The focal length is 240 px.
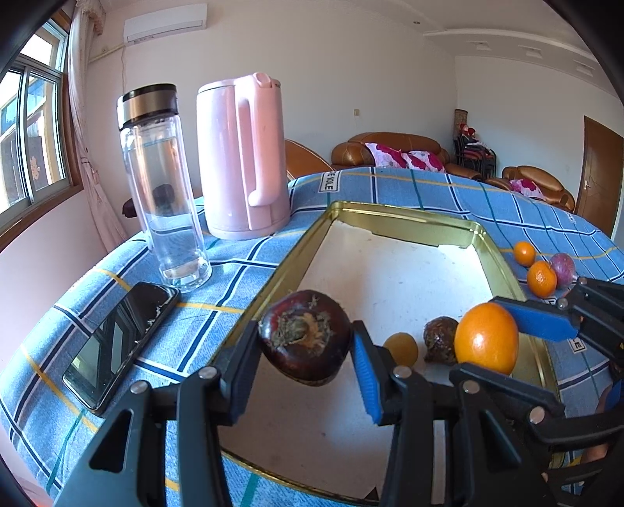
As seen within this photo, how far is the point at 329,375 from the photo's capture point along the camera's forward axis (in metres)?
0.100

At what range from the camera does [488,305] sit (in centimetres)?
8.8

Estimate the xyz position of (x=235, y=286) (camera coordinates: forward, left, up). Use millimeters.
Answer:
(237, 72, -21)

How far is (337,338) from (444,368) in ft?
0.322

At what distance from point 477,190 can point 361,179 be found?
9.31 inches

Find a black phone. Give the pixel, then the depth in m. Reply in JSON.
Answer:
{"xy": [121, 343], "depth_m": 0.161}

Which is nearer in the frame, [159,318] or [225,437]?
[225,437]

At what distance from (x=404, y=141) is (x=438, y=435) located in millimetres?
3238

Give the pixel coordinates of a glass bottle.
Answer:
(160, 187)

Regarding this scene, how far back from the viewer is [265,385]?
13.8 cm

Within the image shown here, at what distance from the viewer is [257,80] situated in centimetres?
18.7

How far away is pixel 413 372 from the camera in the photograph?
0.075 metres

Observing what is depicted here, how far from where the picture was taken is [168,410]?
0.061 metres

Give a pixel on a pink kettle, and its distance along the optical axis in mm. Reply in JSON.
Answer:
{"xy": [244, 156], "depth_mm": 261}

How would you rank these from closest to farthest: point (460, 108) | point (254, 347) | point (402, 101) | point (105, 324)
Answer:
point (254, 347) → point (105, 324) → point (402, 101) → point (460, 108)

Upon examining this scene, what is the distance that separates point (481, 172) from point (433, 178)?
12.206ft

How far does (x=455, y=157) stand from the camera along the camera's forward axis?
327.4 cm

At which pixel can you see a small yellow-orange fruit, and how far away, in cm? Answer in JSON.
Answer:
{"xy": [402, 348], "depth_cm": 13.5}

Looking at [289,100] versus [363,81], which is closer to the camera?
[289,100]

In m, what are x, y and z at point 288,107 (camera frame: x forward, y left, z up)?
(2.064, 0.174, 1.652)

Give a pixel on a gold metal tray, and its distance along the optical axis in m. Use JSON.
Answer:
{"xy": [390, 212], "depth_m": 0.277}

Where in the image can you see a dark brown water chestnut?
[304,335]

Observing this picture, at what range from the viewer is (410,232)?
0.278 metres
